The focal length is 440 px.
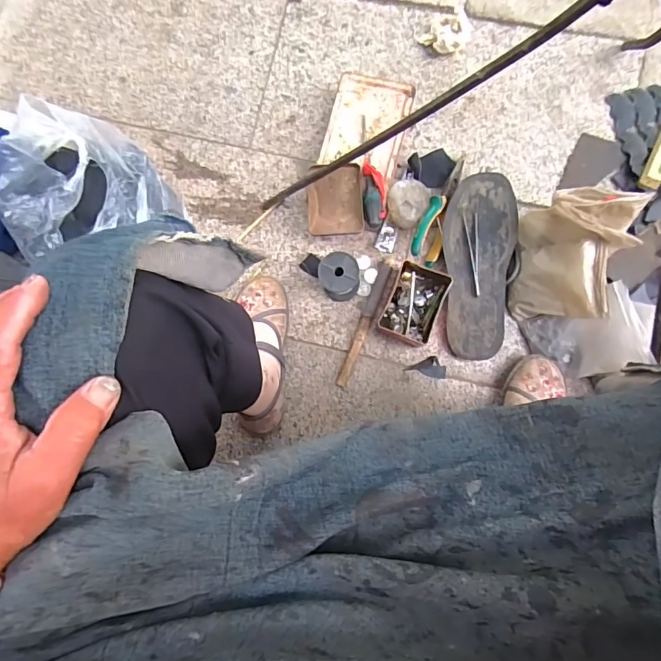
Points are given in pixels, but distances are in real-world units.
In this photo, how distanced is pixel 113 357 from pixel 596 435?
278 mm

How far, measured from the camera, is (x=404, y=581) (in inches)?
9.67

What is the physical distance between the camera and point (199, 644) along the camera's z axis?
0.749 feet

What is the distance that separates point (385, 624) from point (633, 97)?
837 millimetres

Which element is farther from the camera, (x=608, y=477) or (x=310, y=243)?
(x=310, y=243)

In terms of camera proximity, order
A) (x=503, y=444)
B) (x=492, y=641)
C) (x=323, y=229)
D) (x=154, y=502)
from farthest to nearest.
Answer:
(x=323, y=229), (x=503, y=444), (x=492, y=641), (x=154, y=502)

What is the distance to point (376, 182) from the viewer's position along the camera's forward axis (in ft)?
2.146

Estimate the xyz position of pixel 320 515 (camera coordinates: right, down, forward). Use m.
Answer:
(-0.006, 0.115, 0.273)

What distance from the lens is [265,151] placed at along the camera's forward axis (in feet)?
2.473

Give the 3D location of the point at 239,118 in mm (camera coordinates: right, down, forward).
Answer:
(-158, -367, 761)

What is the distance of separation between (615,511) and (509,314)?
0.494 metres

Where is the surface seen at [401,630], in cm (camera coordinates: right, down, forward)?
(4.0, 17.0, 25.0)

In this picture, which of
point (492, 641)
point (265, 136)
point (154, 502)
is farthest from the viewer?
point (265, 136)

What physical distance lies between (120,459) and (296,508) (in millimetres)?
114

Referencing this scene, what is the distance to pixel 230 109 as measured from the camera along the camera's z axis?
762mm

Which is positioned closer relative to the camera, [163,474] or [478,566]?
[163,474]

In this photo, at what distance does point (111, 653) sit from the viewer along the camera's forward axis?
0.736 ft

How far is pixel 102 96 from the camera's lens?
782mm

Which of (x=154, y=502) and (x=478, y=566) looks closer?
(x=154, y=502)

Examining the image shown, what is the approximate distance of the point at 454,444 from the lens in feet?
0.989

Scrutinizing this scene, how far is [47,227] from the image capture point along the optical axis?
2.107 ft

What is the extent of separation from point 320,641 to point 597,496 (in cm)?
17.0

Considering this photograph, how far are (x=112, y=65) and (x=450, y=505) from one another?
90.1cm
